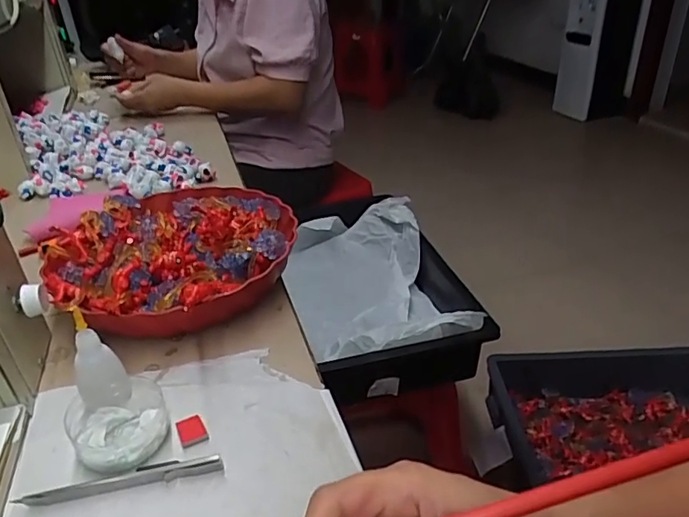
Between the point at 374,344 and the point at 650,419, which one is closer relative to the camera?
the point at 374,344

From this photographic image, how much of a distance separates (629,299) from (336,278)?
4.498ft

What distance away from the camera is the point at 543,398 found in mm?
1108

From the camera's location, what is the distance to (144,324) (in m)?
0.433

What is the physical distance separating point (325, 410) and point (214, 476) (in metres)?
0.087

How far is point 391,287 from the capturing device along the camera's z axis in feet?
2.869

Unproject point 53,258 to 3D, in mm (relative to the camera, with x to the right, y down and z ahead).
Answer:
(-280, 0, 501)

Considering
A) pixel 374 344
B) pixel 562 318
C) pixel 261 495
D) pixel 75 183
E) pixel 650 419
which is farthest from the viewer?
pixel 562 318

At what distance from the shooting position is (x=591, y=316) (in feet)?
6.064

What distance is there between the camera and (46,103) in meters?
1.108

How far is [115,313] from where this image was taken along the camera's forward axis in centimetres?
42.3

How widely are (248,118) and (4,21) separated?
43.7 cm

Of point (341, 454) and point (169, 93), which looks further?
point (169, 93)

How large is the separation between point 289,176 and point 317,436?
0.866 metres

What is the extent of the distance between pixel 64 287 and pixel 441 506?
1.215 ft

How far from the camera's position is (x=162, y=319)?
0.431 metres

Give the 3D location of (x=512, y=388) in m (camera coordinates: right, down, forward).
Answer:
(0.350, 0.271, 1.119)

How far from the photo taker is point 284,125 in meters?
1.100

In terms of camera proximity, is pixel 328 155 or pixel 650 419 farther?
pixel 328 155

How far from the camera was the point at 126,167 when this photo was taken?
0.790 metres

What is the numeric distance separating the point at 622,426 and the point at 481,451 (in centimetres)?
28.1

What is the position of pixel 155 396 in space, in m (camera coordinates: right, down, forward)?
(-0.144, 0.105, 0.399)

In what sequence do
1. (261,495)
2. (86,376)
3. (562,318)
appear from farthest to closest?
1. (562,318)
2. (86,376)
3. (261,495)
